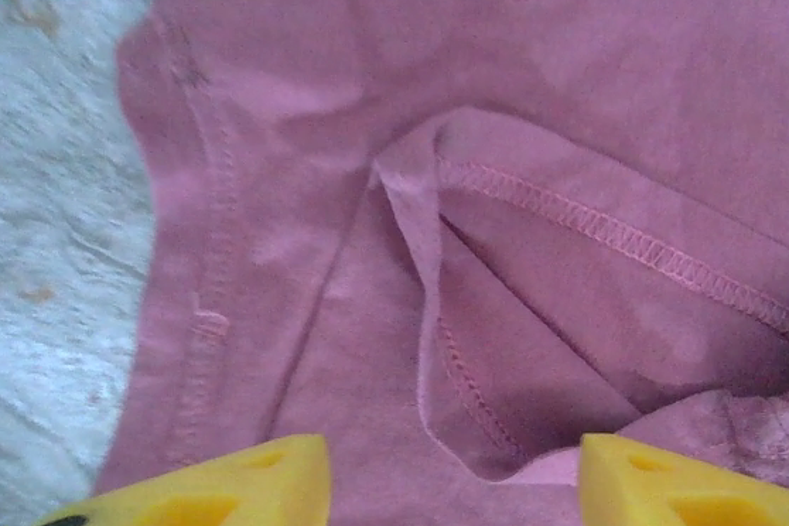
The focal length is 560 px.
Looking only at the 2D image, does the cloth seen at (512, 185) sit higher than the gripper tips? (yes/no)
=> yes
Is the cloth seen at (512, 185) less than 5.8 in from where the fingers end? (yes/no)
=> yes
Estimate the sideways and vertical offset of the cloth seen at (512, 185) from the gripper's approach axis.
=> right by 0.6 in; up by 1.0 in
